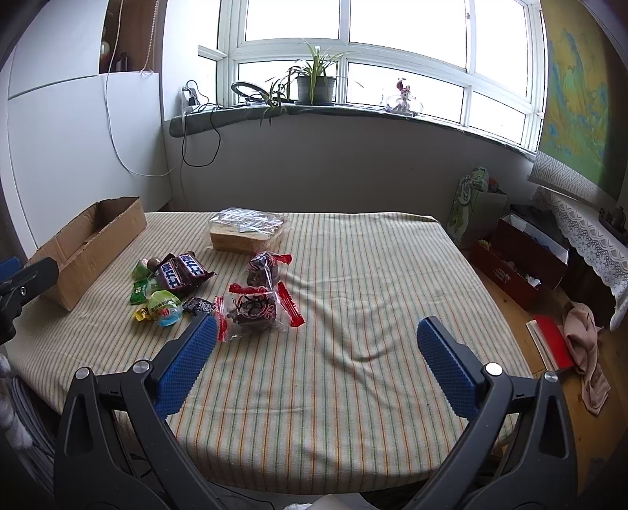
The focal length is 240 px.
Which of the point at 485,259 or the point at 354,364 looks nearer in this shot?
the point at 354,364

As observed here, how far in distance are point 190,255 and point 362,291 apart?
9.39 inches

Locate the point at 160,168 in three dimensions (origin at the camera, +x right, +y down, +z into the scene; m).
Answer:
(-0.578, -0.296, 0.734)

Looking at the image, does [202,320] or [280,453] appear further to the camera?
[280,453]

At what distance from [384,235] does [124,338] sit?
16.06 inches

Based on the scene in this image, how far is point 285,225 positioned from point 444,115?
1561 millimetres

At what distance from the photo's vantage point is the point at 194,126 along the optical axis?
0.695 m

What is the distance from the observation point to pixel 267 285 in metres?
0.270

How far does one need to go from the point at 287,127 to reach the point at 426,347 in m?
0.762

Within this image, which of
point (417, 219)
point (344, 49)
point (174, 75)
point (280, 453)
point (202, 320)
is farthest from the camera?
point (344, 49)

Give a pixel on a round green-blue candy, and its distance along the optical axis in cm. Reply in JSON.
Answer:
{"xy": [164, 307], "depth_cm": 22.2}

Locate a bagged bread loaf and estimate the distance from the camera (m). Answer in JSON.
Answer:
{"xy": [247, 230], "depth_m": 0.340}

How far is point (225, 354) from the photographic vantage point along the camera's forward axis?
20.8 cm

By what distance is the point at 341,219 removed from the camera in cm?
44.1

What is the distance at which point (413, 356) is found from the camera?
0.692 feet

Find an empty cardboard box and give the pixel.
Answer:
(83, 251)

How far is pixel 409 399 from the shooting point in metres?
0.173

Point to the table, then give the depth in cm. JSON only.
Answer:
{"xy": [374, 283], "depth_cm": 30.5}

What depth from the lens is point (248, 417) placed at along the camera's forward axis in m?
0.158

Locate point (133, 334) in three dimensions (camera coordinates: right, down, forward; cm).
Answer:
(-20.9, 9.9, 20.7)

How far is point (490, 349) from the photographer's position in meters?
0.202

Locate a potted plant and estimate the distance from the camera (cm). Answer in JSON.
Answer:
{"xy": [314, 83], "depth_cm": 64.3}
